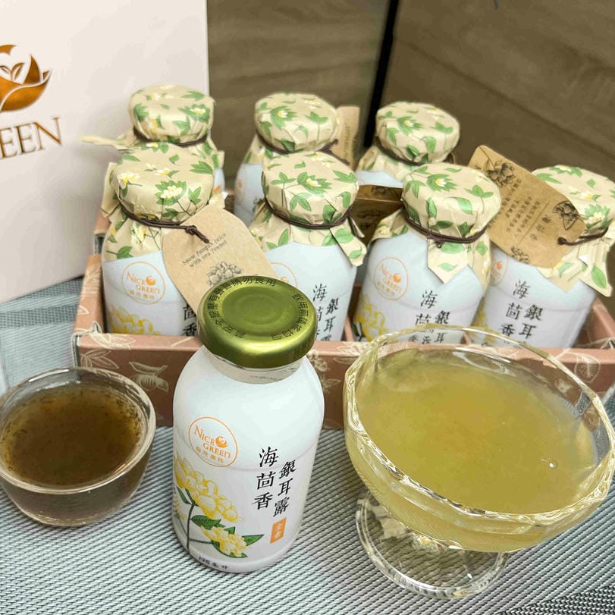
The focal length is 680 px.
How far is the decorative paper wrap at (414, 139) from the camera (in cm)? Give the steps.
Edge pixels: (358, 161), (452, 160)
True size ~ 5.1 cm
Apparent size = sqrt((452 - 358)**2 + (161 - 160)**2) = 94 px
Distance from the camera = focal length * true size / apparent size = 680 * 5.1 / 94 = 36.9 cm
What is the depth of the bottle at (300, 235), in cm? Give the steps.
Edge pixels: (296, 153), (320, 341)
True size ~ 9.8 cm
Apparent size = sqrt((320 - 296)**2 + (341 - 153)**2) = 190 px
Distance from the camera = focal length * true size / apparent size = 680 * 9.8 / 190 = 35.1 cm
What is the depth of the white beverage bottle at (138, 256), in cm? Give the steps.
Edge pixels: (163, 143), (159, 335)
True size ~ 9.5 cm
Apparent size = sqrt((163 - 159)**2 + (335 - 143)**2) = 192 px
Distance from the camera = focal length * true size / apparent size = 680 * 9.5 / 192 = 33.6 cm
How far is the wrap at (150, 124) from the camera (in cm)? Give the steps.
Edge pixels: (85, 139), (222, 168)
True size ~ 7.4 cm
Apparent size = sqrt((222 - 85)**2 + (168 - 139)**2) = 140 px
Distance from the camera = focal length * true size / apparent size = 680 * 7.4 / 140 = 35.9 cm
